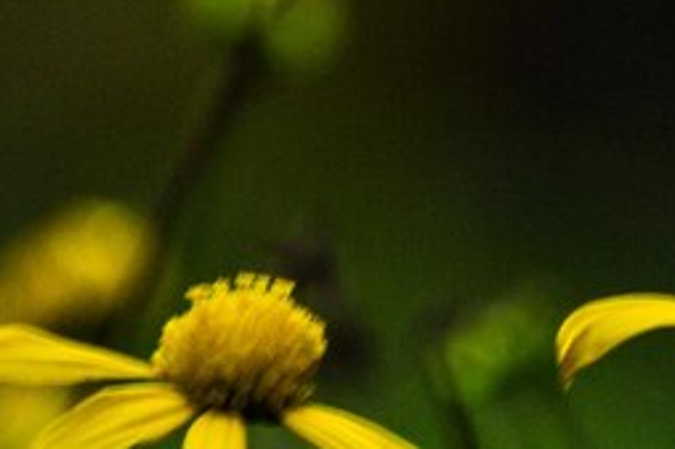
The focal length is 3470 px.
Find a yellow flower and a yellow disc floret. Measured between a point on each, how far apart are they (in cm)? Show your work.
Yellow flower: pixel (200, 391), depth ≈ 27.1 cm
Yellow disc floret: pixel (243, 346), depth ≈ 26.8 cm
Offset across the image ≈ 0.5 cm
Depth offset = 27.1 - 26.8 = 0.3 cm
Total distance = √(offset across the image² + depth offset²) = √(0.5² + 0.3²) = 0.6 cm
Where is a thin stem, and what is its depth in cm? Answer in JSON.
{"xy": [115, 330], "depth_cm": 35.7}
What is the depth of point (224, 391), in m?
0.269
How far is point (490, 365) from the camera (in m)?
0.351
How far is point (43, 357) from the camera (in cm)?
25.6
